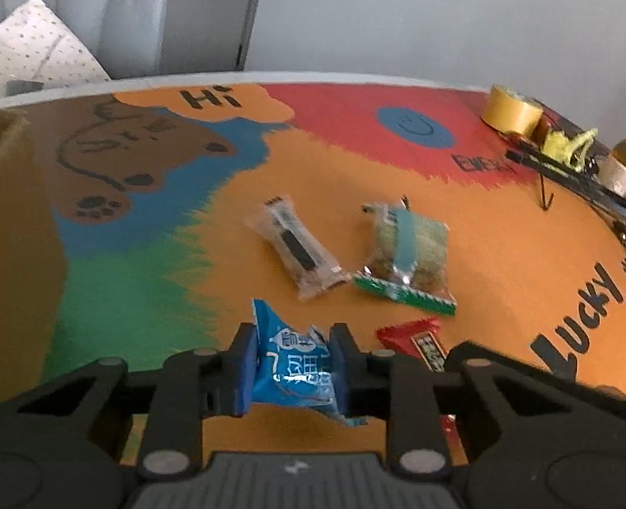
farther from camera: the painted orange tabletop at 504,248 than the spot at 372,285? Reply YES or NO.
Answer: YES
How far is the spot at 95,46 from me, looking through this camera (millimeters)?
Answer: 810 millimeters
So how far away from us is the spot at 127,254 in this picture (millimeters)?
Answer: 234 millimeters
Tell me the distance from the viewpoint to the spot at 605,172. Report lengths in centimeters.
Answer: 50.8 centimeters
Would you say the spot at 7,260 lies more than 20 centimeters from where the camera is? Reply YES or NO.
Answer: NO
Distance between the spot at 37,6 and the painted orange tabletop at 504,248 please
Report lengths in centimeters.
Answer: 93.4 centimeters
